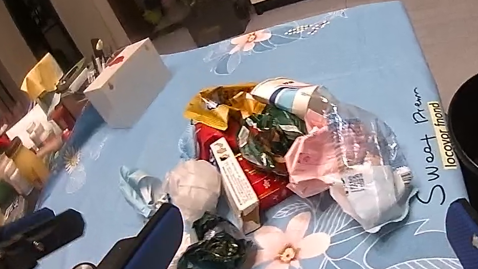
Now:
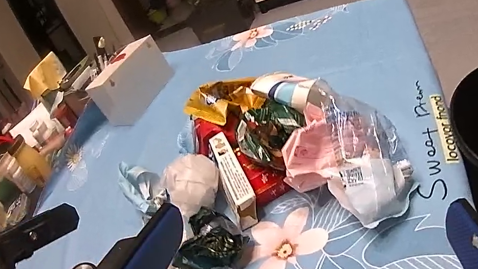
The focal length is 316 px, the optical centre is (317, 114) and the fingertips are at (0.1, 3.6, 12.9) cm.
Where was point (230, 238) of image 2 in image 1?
[234, 243]
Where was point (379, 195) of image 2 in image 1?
[380, 201]
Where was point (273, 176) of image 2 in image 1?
[275, 181]
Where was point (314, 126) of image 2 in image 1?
[316, 133]
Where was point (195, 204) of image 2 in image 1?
[199, 209]
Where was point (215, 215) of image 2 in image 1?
[218, 220]
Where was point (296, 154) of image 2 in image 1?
[299, 161]
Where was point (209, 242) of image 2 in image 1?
[213, 247]
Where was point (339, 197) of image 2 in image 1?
[341, 202]
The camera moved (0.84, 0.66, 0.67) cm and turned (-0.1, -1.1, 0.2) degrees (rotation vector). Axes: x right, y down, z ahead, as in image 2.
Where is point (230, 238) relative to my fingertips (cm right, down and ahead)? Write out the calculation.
Same point in image 1: (234, 243)
Lens distortion: significant, but it mostly cancels in the depth
With the camera's turn undone = (234, 243) rotated by (0.1, 1.1, -0.2) degrees = (241, 242)
Disparity in x = 241 - 230 = 11 px
Pixels from centre = 241 - 317 = -76 px
Depth = (focal length * move right - pixels from centre * move ahead) / disparity = (316 * 0.84 - (-76) * 0.67) / 11 = (265.44 - (-50.92)) / 11 = 316.36 / 11 = 28.8 cm
Right of the camera: about -8.6 cm
Down from the camera: about 12.2 cm
Offset = (right, down, depth) - fingertips = (-8.6, 12.2, 28.8) - (0.1, 3.6, 12.9) = (-8.7, 8.6, 15.9) cm
Would closing now pinch that exact spot? no
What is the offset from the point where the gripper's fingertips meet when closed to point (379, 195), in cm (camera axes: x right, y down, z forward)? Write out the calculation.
Same point in image 1: (380, 201)
Lens distortion: small
With the camera's turn undone = (380, 201) rotated by (0.1, 1.1, -0.2) degrees = (387, 201)
Disparity in x = 387 - 379 = 8 px, too small to triangulate
Estimated depth: about 25.8 cm
Right of the camera: about 5.3 cm
Down from the camera: about 6.8 cm
Offset = (right, down, depth) - fingertips = (5.3, 6.8, 25.8) - (0.1, 3.6, 12.9) = (5.2, 3.2, 12.9) cm
Would closing now pinch that exact spot? no
